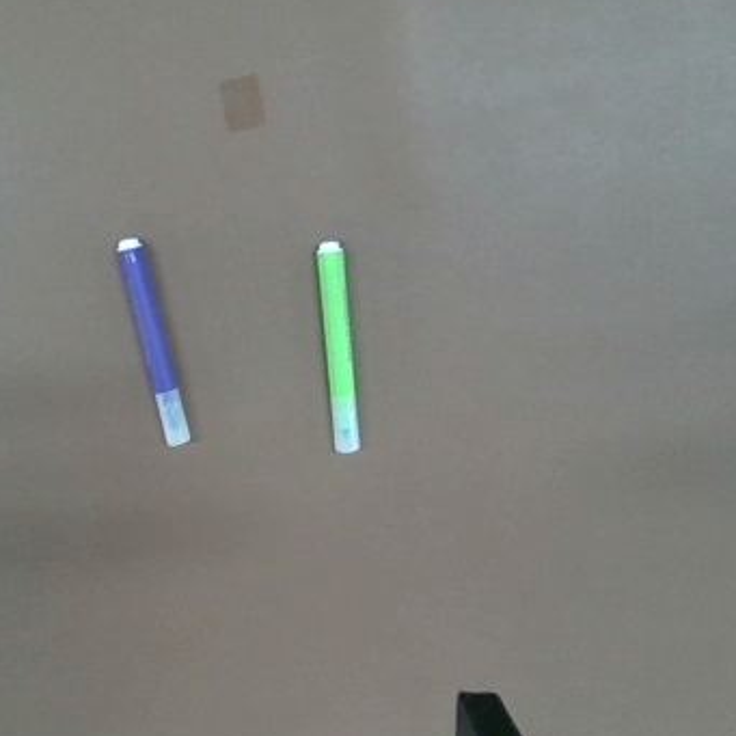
To bring the light green pen at column 329, row 255 and the gripper together by moving only the gripper, which way should it go in the camera view: right or left?
1. left
2. right
2. right

If a laser dot intended for the purple pen at column 132, row 251 fell on the light green pen at column 329, row 255, would the dot be off to the left or right of where it should be?
1. left
2. right
2. right

Laying a cloth over one half of the frame, right or left, which half leaves the purple pen at column 132, row 251 covered?
1. right
2. left
2. left

